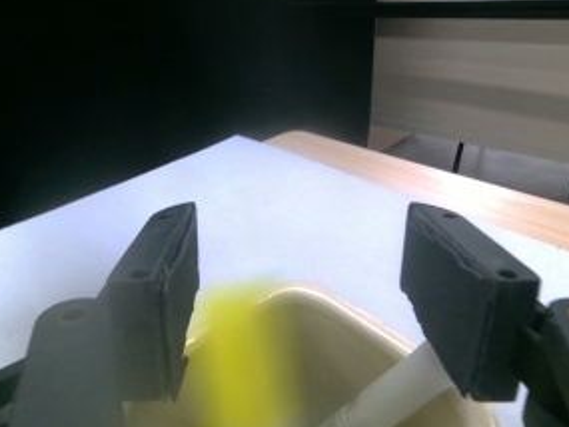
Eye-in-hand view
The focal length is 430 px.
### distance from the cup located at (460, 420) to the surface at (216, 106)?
39.7 in

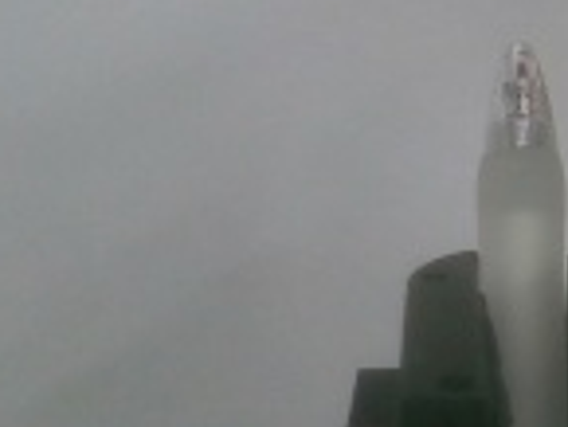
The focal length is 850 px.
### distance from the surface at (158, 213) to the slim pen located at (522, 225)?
3.9 in

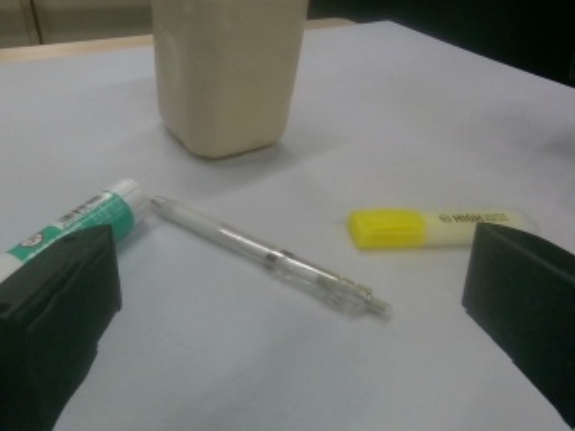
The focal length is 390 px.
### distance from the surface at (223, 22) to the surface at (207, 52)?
0.8 in

